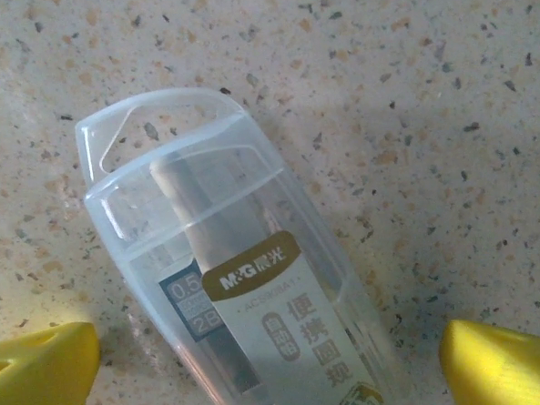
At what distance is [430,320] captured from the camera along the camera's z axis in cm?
10.1

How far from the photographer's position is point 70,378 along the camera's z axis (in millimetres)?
81

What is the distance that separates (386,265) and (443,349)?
0.084 ft

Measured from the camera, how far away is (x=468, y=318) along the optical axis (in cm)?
10.3

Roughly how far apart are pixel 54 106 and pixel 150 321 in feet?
0.185

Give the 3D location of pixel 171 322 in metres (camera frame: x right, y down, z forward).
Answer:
(-0.022, 0.027, 0.079)

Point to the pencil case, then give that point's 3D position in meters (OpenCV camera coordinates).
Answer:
(243, 303), at (-0.006, 0.021, 0.074)

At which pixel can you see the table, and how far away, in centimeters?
[398,94], 8.8 centimeters

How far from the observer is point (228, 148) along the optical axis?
0.085m

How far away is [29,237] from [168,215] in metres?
0.036

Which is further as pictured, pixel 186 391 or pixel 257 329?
pixel 186 391

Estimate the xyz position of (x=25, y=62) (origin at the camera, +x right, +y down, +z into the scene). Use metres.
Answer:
(-0.054, -0.031, 0.077)

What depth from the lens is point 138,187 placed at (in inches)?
3.11

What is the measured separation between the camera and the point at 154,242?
7.8 cm

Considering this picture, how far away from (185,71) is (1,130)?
4.3 cm

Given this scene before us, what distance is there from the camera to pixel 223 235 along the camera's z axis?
3.00 inches

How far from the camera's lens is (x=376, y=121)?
8.9 centimetres

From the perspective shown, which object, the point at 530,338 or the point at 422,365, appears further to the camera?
the point at 422,365
